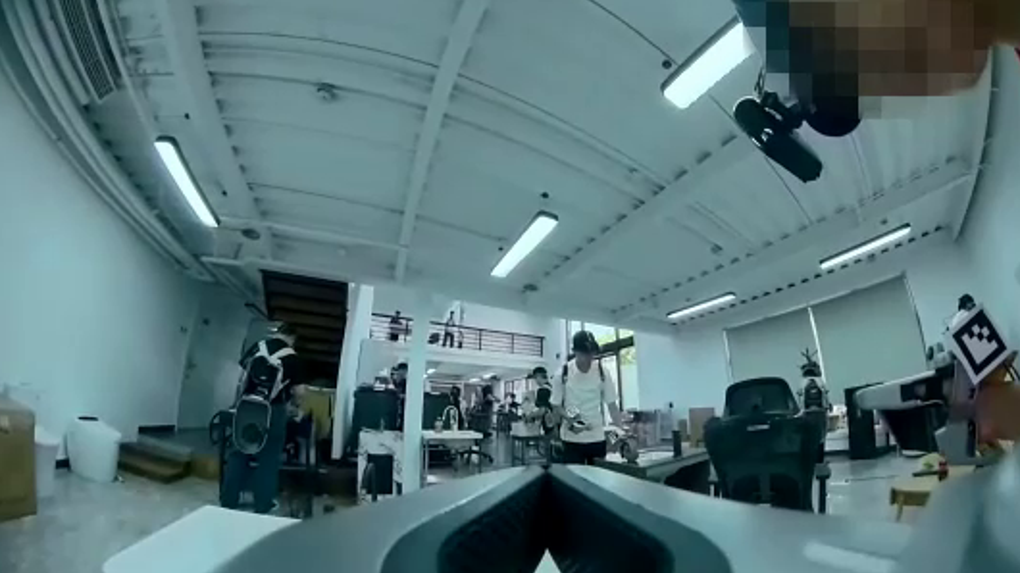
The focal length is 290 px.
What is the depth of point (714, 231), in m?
2.94
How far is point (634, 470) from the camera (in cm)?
167.6
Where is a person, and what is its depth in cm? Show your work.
Pixel: (584, 397)
Opposite edges: (553, 398), (612, 398)
Apparent size = 612 − 553 = 59 px
True size ≈ 47.9 cm
Distance = focal length × true size ÷ apparent size = 290 × 47.9 ÷ 59 = 235.4 cm
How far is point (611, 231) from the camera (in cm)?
295.6
